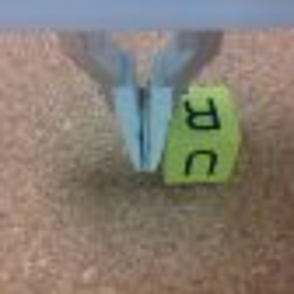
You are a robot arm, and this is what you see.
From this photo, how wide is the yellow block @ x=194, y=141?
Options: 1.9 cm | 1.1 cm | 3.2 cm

3.2 cm

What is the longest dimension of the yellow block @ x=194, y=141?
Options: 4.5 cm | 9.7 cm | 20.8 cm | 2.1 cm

4.5 cm

